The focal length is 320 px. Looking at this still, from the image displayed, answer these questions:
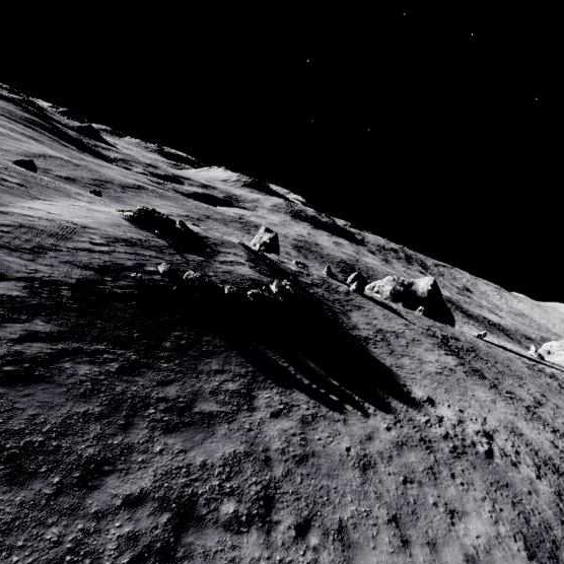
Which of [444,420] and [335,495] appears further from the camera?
[444,420]

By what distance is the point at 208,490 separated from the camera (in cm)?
778

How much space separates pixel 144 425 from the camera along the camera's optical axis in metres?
8.68

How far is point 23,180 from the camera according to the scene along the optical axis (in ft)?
73.3

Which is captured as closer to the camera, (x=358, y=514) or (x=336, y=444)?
(x=358, y=514)

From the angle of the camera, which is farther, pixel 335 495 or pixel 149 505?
pixel 335 495

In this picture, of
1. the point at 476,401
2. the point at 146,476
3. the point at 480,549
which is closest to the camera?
the point at 146,476

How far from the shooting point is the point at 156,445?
826 cm

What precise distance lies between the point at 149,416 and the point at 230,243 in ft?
70.4

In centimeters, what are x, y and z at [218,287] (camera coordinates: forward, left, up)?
(1852, 366, -33)

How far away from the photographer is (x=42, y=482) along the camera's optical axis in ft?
20.1

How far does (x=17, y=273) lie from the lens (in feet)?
39.7

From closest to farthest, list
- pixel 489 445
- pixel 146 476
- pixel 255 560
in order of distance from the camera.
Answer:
pixel 255 560, pixel 146 476, pixel 489 445

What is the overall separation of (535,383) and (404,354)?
18553 millimetres

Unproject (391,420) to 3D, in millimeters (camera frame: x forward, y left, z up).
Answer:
(14989, -4986, -6370)

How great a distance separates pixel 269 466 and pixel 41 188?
24237mm

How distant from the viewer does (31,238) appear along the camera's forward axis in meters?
14.7

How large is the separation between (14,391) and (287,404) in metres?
8.69

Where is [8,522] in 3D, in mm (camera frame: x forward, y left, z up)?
(5323, 4625, -4073)

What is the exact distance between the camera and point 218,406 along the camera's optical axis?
1083 centimetres

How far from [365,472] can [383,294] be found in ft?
146

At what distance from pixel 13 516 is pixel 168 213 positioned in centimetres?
6733

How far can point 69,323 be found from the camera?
11.0 meters
